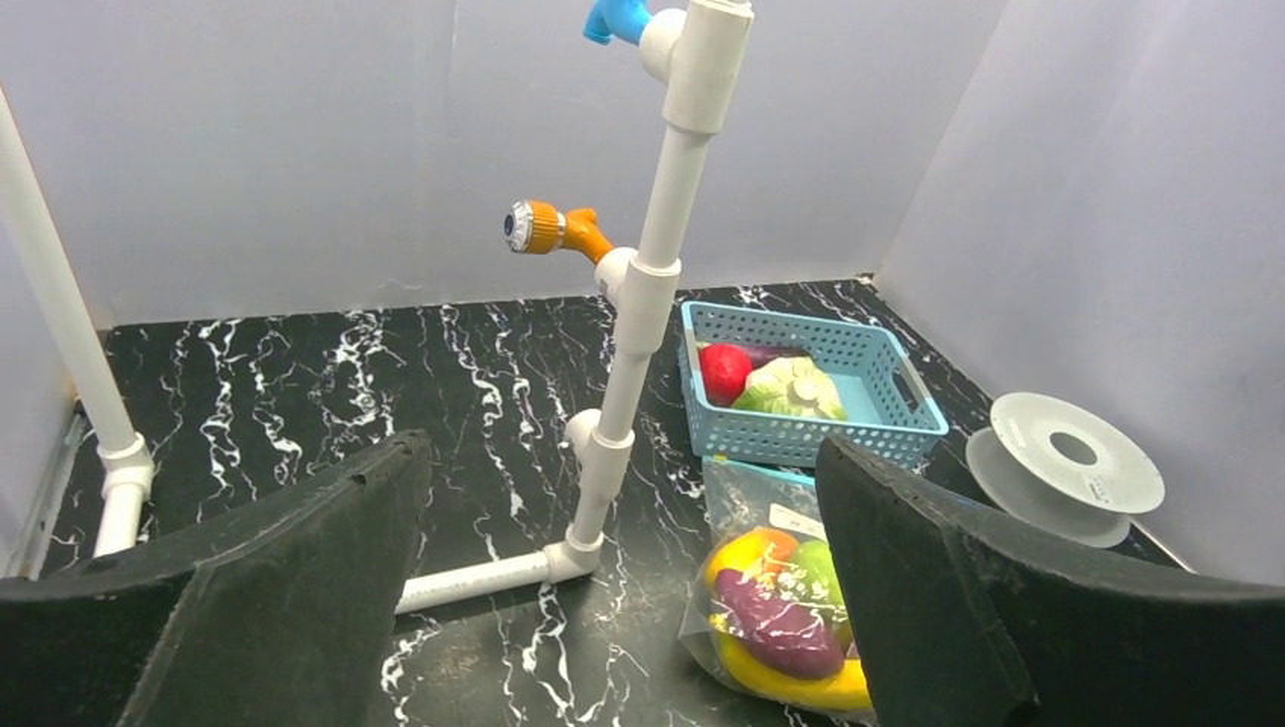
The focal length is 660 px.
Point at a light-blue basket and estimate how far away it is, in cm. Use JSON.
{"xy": [872, 374], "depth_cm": 89.4}
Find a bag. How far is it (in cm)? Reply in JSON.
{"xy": [764, 635], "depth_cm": 50.2}
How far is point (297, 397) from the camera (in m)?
0.710
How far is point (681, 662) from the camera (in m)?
0.553
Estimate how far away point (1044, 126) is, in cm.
90.3
